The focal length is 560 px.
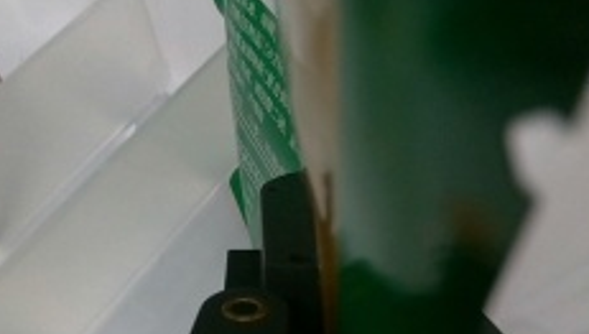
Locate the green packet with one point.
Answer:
(432,90)

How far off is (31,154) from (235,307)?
0.145 m

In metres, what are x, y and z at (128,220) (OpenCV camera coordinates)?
(-0.052, 0.017, 0.170)

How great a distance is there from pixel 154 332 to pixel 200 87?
0.086 metres

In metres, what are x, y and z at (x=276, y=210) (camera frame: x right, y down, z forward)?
(-0.003, 0.008, 0.100)

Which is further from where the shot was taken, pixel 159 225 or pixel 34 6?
pixel 34 6

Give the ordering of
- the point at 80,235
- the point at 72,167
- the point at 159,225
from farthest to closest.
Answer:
the point at 72,167, the point at 159,225, the point at 80,235

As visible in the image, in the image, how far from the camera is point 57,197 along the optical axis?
0.702ft

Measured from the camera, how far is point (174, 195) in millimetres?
188

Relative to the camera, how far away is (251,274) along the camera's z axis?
0.093m

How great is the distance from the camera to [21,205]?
7.83 inches

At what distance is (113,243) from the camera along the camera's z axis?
6.67 inches

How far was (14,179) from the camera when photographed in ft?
0.618

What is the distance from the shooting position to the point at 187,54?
0.717ft

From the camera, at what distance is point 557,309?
7.41 inches

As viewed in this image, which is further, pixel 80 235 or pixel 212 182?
pixel 212 182
